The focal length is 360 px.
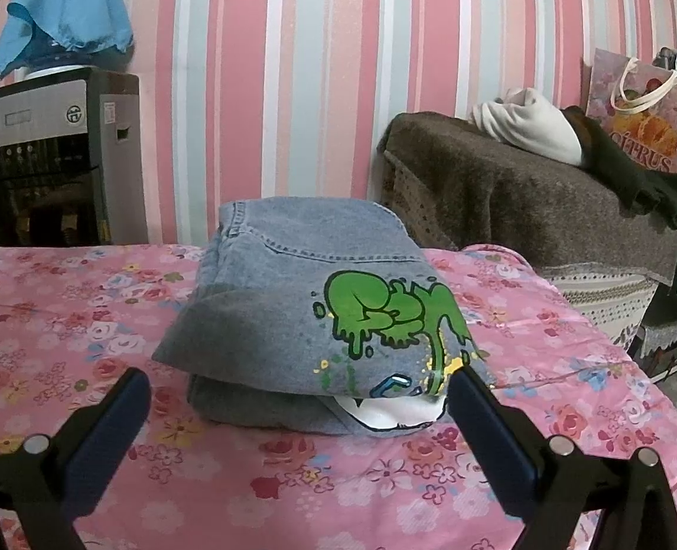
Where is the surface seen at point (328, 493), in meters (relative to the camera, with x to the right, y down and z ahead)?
(-0.002, 0.132, 0.192)

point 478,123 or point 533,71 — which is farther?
point 533,71

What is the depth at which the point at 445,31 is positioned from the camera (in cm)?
81.0

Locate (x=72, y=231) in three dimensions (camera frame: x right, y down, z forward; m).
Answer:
(-0.562, -0.089, 0.623)

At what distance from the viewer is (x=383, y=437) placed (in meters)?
0.234

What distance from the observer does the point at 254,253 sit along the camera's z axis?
10.84 inches

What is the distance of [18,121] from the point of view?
1.465 ft

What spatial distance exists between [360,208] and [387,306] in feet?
0.597

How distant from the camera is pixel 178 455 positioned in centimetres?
20.1

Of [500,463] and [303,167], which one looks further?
[303,167]

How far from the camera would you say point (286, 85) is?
0.821 meters

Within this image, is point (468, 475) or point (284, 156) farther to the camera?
point (284, 156)

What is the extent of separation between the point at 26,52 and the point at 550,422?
3.536ft

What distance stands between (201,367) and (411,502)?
0.154 metres

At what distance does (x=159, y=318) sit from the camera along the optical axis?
33.7 centimetres

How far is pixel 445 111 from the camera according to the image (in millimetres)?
917

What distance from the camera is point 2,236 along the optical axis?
566 millimetres

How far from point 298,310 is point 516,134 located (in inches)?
27.59

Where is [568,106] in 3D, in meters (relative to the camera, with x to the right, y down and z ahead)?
(0.801, -0.554, 0.959)

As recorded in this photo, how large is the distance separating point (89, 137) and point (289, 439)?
0.617 meters

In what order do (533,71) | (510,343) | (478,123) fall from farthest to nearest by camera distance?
1. (533,71)
2. (478,123)
3. (510,343)

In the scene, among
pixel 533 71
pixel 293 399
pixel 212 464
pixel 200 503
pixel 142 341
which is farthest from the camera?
pixel 533 71

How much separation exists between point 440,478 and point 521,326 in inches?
9.29
